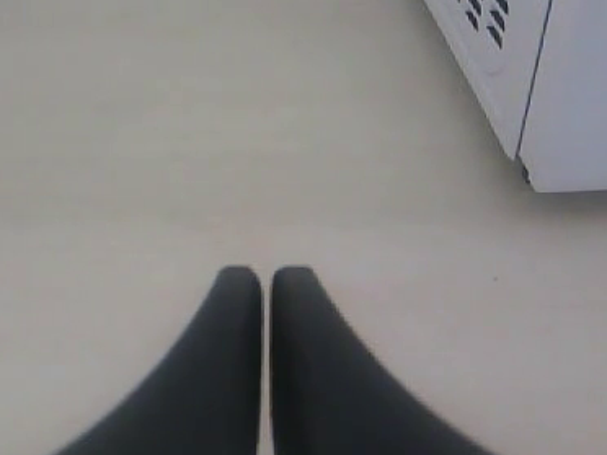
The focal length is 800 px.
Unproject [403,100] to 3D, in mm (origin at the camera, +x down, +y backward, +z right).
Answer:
(-81, -508, 64)

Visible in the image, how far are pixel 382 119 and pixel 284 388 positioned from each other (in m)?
0.41

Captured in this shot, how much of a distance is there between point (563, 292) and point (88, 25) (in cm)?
38.9

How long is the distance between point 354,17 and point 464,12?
0.395 feet

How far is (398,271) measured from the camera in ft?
1.28

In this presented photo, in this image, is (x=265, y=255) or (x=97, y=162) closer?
(x=265, y=255)

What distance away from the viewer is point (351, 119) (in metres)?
0.49

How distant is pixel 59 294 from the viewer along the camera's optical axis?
14.70 inches

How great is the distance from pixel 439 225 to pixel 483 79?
4.33 inches

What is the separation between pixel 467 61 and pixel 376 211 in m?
0.14

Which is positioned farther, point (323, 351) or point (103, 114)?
point (103, 114)

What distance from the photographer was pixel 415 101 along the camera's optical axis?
50.6cm

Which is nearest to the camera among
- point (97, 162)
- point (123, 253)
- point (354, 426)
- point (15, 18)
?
point (354, 426)

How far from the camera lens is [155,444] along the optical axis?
71 mm

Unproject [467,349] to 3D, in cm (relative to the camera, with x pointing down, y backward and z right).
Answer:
(5.2, -35.5, 7.0)

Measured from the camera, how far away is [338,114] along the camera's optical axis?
493 mm

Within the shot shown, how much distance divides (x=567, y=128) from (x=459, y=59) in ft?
0.50

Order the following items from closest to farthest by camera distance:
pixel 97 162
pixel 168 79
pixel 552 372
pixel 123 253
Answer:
pixel 552 372
pixel 123 253
pixel 97 162
pixel 168 79

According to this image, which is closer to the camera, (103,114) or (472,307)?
(472,307)

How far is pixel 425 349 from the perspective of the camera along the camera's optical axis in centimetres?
35.4

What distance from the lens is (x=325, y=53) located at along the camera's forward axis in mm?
555

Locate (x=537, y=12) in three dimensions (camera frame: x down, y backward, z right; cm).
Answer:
(-10.4, -38.4, 11.2)

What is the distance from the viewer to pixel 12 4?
609 millimetres
